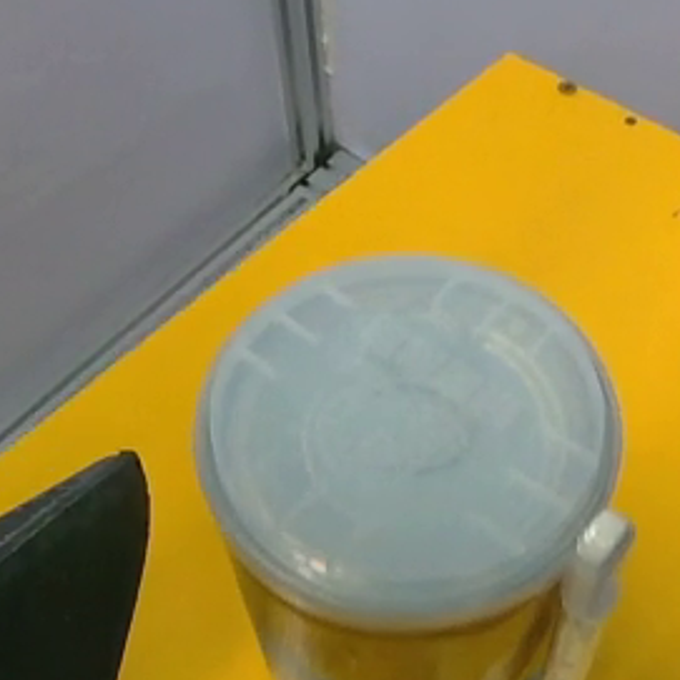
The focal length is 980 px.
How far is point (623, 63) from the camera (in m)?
0.649
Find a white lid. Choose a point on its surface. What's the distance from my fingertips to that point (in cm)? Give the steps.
Where the fingertips would meet: at (424, 485), depth ≈ 14.9 cm
White lid: at (412, 427), depth ≈ 14.9 cm
Forward = object depth - fingertip depth = 14.9 - 14.9 = 0.0 cm
Right of the fingertips ≈ -0.2 cm
Down from the fingertips ≈ -0.9 cm
Total distance = √(forward² + right² + down²) = √(0.0² + (-0.2)² + (-0.9)²) = 0.9 cm
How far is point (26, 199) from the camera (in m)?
0.690
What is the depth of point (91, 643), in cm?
12.5
